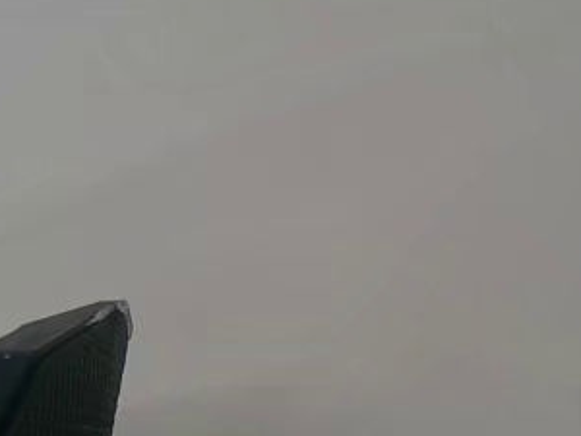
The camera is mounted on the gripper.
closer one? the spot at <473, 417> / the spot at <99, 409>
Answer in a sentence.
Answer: Comparing the spot at <473, 417> with the spot at <99, 409>, the nearer to the camera is the spot at <99, 409>.
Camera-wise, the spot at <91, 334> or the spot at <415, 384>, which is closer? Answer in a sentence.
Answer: In the comparison between the spot at <91, 334> and the spot at <415, 384>, the closer to the camera is the spot at <91, 334>.
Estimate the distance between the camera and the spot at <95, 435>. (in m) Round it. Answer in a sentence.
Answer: From the look of it, the spot at <95, 435> is 0.09 metres from the camera.
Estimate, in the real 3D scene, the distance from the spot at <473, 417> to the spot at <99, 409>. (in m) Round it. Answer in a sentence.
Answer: From the spot at <473, 417> to the spot at <99, 409> it is 0.05 metres.
